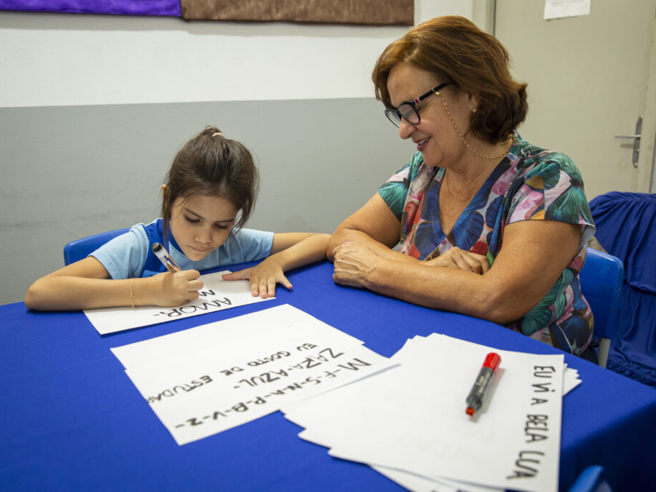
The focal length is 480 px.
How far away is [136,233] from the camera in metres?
1.39

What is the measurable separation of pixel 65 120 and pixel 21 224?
520 millimetres

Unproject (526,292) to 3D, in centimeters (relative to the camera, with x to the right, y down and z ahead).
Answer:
(43, 10, 103)

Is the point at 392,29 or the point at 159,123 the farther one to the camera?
the point at 392,29

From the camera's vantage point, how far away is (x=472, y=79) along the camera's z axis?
3.94 feet

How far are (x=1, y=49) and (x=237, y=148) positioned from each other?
144cm

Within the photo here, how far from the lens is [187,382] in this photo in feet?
2.56

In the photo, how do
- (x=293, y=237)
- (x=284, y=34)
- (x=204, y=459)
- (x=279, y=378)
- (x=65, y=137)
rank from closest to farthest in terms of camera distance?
(x=204, y=459) < (x=279, y=378) < (x=293, y=237) < (x=65, y=137) < (x=284, y=34)

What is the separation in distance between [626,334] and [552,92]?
1870 mm

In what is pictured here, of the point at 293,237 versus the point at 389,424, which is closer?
the point at 389,424

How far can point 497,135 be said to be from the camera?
1266 mm

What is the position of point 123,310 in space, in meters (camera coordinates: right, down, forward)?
(-0.47, 0.15, 1.12)

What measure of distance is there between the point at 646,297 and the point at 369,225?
1201mm

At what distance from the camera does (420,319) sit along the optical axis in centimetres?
101

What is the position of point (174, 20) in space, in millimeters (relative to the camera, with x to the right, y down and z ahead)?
(-764, -1125, 2431)

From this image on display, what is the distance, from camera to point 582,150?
2.99 meters

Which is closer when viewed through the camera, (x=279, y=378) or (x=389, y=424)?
(x=389, y=424)

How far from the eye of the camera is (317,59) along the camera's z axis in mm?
2859

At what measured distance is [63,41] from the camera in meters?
2.21

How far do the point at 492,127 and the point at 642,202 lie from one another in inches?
42.0

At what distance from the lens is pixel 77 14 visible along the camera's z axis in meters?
2.20

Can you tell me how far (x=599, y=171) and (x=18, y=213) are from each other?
316 centimetres

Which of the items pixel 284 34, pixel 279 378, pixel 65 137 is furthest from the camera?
pixel 284 34
